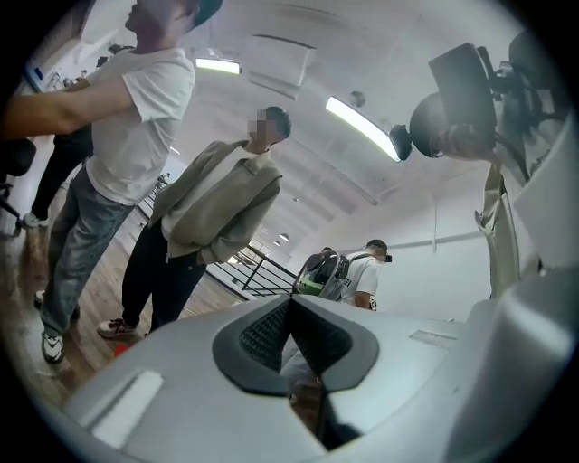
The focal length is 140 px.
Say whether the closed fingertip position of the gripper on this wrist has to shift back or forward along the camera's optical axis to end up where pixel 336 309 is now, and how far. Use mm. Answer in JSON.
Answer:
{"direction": "back", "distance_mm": 31}

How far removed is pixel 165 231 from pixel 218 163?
1.358 feet

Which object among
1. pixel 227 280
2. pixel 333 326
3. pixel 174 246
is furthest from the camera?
pixel 227 280

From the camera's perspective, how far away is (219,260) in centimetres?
55.5

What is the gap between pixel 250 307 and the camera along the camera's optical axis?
82 millimetres

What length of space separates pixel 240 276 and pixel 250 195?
2667 mm

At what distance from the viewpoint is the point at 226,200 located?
55.0cm

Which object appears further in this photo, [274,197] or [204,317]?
[274,197]

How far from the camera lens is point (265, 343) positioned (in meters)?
0.073

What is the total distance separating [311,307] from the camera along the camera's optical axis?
8.4 centimetres

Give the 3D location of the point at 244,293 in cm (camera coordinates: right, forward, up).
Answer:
(-91.5, 265.4, -135.8)

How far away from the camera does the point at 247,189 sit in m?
0.602

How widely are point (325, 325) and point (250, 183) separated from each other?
0.644m

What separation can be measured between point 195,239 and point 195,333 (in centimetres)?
54.2

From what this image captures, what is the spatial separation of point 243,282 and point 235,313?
3092 millimetres

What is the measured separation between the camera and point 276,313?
0.279 ft

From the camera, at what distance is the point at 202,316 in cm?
6.5

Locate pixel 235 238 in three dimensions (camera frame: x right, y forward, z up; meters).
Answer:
(-0.226, 0.566, -0.040)

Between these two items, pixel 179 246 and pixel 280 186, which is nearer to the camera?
pixel 179 246

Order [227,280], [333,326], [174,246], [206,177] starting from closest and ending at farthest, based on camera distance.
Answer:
1. [333,326]
2. [174,246]
3. [206,177]
4. [227,280]

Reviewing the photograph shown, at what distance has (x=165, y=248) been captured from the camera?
48.8 cm

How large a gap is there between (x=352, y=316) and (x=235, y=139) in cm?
402.7

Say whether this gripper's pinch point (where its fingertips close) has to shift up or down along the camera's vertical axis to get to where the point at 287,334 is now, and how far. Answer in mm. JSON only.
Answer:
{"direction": "down", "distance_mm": 33}

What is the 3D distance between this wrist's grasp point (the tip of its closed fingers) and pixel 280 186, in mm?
651

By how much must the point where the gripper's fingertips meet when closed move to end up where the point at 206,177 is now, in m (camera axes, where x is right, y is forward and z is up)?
(-0.398, 0.468, 0.300)

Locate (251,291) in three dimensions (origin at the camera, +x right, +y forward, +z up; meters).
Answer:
(-0.812, 2.784, -1.371)

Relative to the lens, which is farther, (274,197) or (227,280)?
(227,280)
